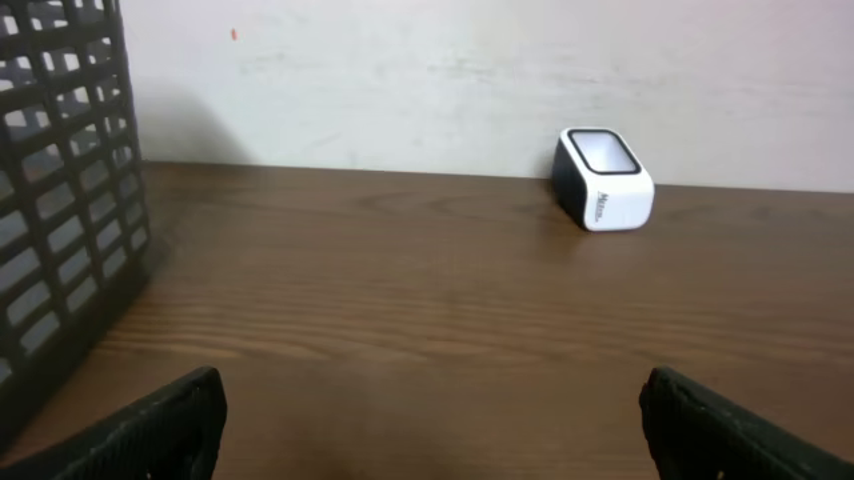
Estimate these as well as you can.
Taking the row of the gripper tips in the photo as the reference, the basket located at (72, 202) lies above it.
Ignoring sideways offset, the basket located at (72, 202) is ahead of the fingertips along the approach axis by 18.1 cm.
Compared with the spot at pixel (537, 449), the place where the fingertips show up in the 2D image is higher.
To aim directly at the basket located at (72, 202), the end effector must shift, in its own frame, down.
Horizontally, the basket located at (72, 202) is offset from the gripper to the left.
